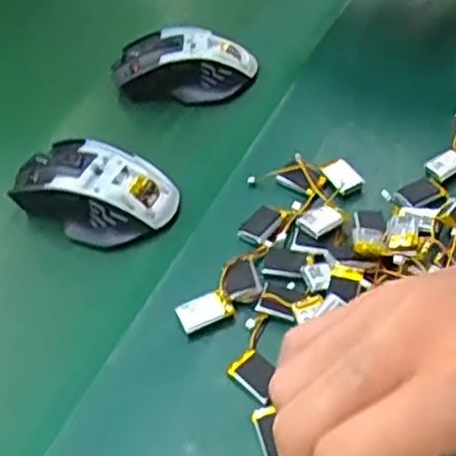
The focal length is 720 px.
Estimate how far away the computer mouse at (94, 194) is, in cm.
49.7
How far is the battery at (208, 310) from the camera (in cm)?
43.1
